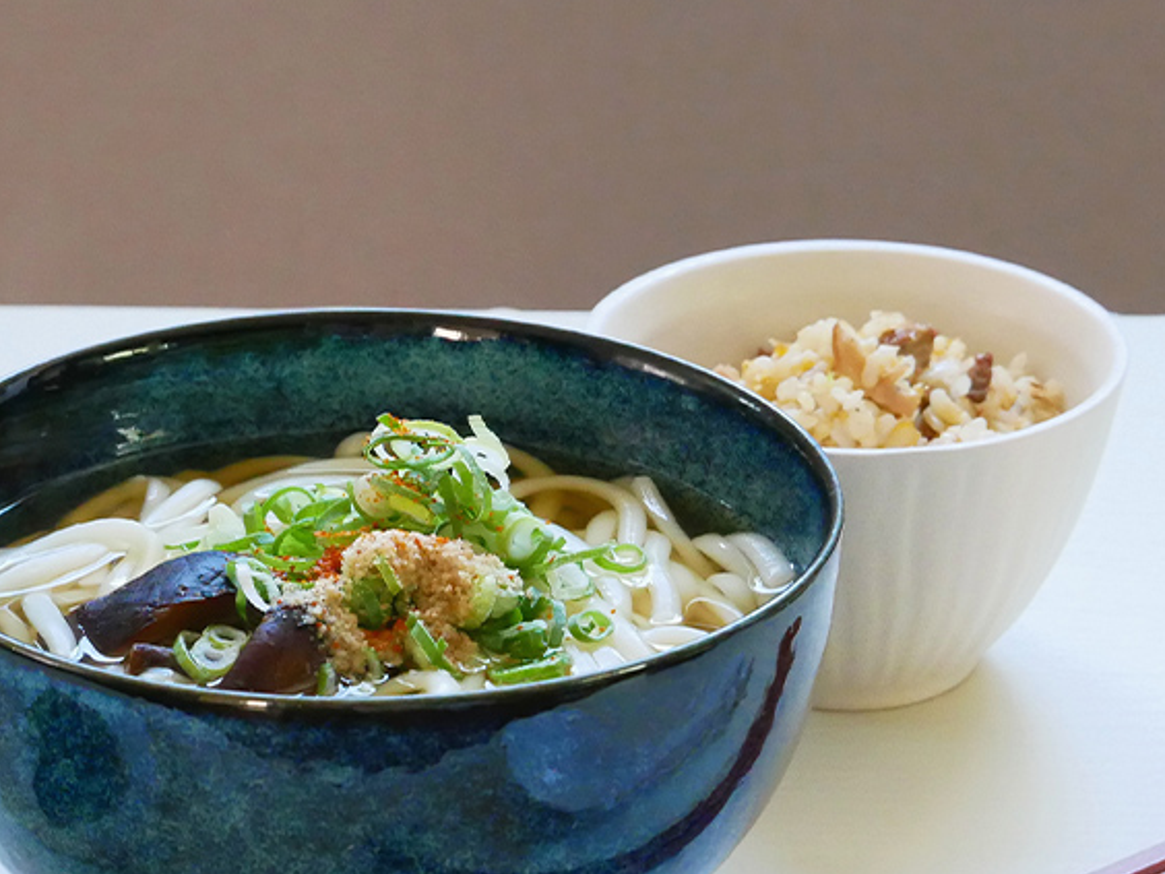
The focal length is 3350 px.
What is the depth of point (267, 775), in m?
0.532
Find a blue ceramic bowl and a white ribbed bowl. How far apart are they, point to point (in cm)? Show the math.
Blue ceramic bowl: at (364, 782), depth ≈ 53.1 cm
White ribbed bowl: at (926, 496), depth ≈ 67.6 cm
Difference in the image plane ≈ 12.3 cm
Depth difference = 67.6 - 53.1 = 14.5 cm
Straight-line distance = √(difference in the image plane² + depth difference²) = √(12.3² + 14.5²) = 19.0 cm
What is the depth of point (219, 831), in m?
0.539
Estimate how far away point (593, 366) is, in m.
0.669
